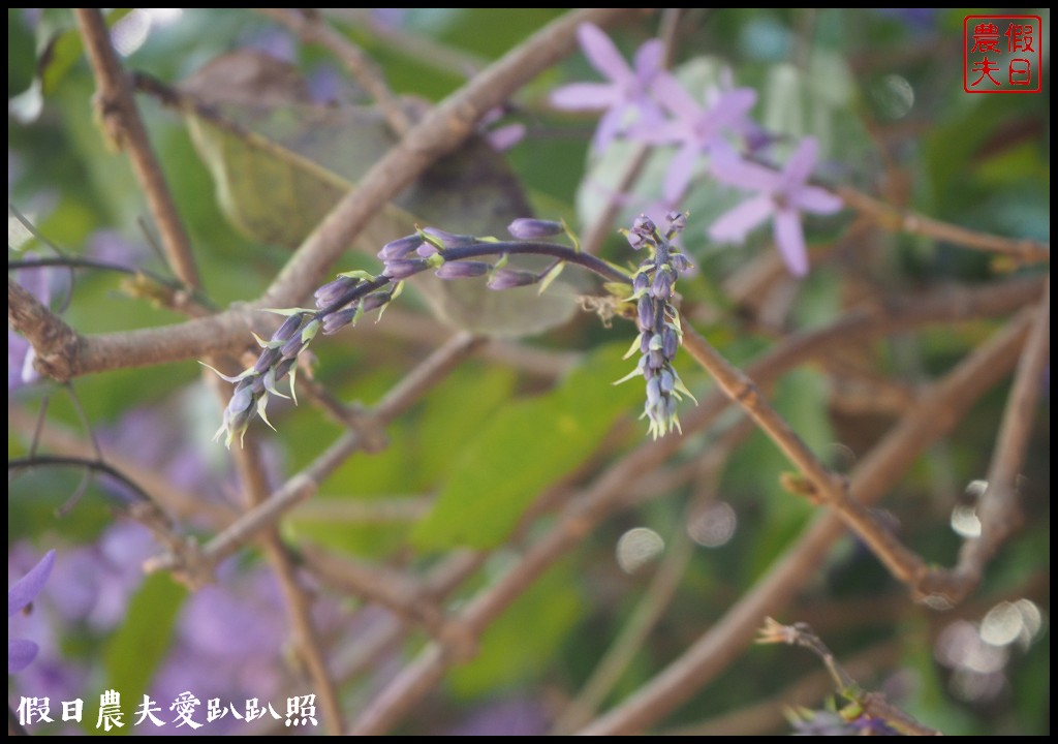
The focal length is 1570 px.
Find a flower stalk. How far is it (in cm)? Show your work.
Pixel: (459, 267)
Edges: (218, 373), (688, 267)
Size in the image = sqrt((688 - 218)**2 + (373 - 267)**2) = 482 px
Real size ~ 11.3 cm
Depth = focal length * real size / size in the image = 1570 * 11.3 / 482 = 36.8 cm
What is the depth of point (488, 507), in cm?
59.1
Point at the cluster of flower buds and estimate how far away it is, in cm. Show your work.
Pixel: (366, 301)
Edges: (214, 437), (563, 224)
Size in the image = sqrt((563 - 214)**2 + (437 - 224)**2) = 409 px
Real size ~ 9.5 cm
Depth = focal length * real size / size in the image = 1570 * 9.5 / 409 = 36.5 cm
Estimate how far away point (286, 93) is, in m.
0.521
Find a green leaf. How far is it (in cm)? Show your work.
Pixel: (331, 159)
Edges: (184, 89), (574, 305)
Size in the image = sqrt((574 - 184)**2 + (305 - 89)**2) = 446 px
Real size ~ 14.1 cm
Depth = focal length * real size / size in the image = 1570 * 14.1 / 446 = 49.6 cm
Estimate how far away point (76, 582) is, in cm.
78.9
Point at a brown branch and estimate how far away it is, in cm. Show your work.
Pixel: (658, 454)
Edges: (351, 730), (1018, 279)
Size in the image = sqrt((1018 - 351)**2 + (730 - 279)**2) = 805 px
Real size ~ 32.0 cm
Depth = focal length * real size / size in the image = 1570 * 32.0 / 805 = 62.4 cm
